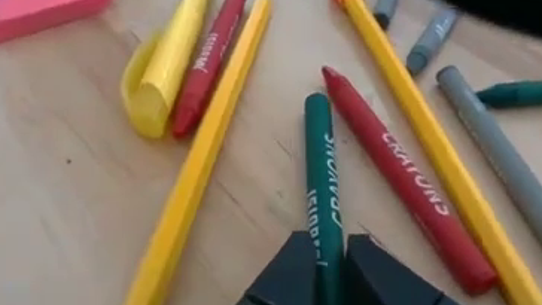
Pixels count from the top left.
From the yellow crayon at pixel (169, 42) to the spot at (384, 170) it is 8 cm.
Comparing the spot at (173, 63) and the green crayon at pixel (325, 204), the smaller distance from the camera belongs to the green crayon at pixel (325, 204).
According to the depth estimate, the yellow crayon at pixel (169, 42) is 16 cm from the camera.
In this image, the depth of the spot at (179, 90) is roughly 15 cm.
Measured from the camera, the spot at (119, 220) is 12 cm away.
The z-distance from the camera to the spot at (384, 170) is 13 cm.
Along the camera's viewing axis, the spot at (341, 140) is 14 cm out.
